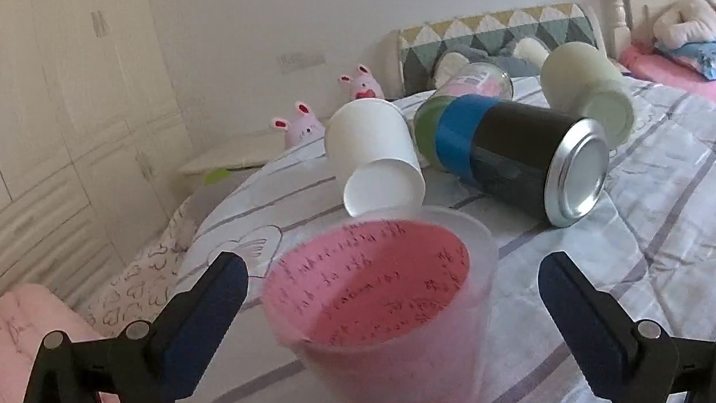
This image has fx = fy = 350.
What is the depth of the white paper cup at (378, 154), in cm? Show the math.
True size ~ 5.7 cm
Edges: (333, 167), (414, 145)
Size in pixels = sqrt((414 - 333)**2 + (167 - 145)**2) = 84 px
Depth = focal length * true size / size in pixels = 350 * 5.7 / 84 = 23.8 cm
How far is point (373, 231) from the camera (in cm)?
12.1
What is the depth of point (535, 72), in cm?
93.4
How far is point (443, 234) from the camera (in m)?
0.111
